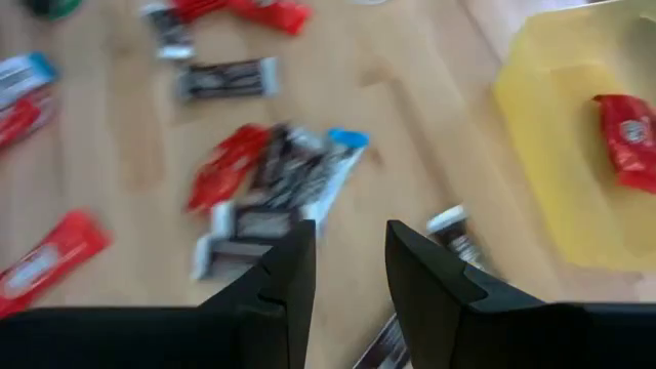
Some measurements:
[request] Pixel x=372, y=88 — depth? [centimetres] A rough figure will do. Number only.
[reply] 30
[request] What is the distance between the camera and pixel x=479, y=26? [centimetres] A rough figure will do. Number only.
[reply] 32
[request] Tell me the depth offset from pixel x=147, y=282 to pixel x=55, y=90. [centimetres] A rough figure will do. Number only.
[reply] 6
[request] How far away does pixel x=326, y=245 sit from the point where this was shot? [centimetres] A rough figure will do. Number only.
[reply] 25
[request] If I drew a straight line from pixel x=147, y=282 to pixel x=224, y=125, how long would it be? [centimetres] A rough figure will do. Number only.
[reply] 14
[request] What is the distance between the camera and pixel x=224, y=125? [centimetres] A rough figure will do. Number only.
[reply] 29
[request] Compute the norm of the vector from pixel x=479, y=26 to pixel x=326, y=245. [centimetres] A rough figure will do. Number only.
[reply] 25
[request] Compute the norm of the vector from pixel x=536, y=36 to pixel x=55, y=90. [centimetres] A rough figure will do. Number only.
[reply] 42
